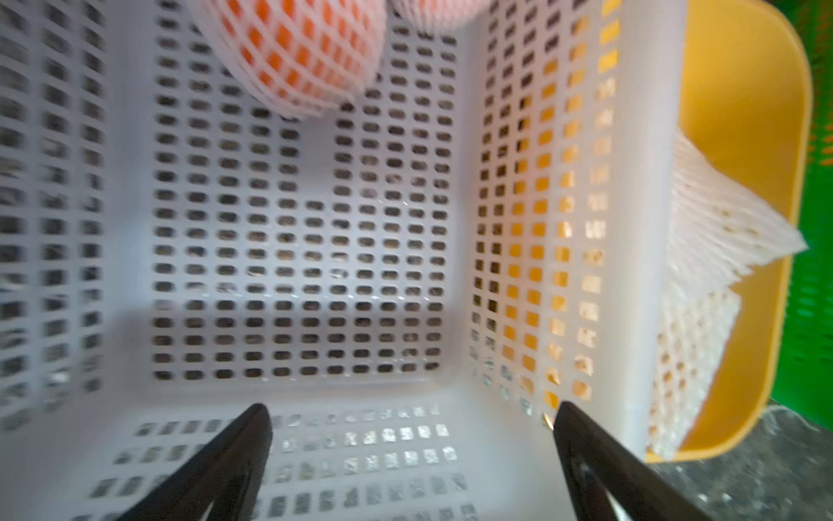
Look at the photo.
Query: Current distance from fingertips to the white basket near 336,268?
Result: 10.9 centimeters.
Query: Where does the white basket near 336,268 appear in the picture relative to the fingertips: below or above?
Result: Above.
